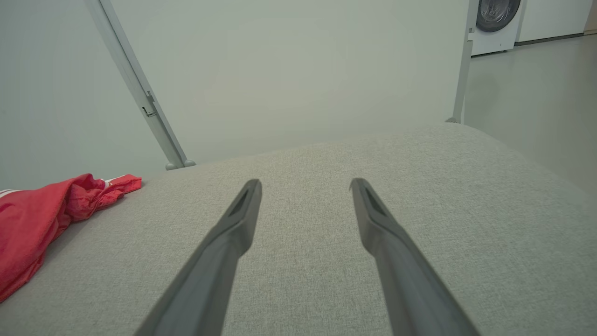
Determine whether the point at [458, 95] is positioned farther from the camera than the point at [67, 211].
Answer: yes
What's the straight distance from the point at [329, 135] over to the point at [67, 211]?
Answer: 0.650 metres
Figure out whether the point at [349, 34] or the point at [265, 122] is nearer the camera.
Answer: the point at [349, 34]
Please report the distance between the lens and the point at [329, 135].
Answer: 0.763 metres
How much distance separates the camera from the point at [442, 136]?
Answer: 0.416 metres
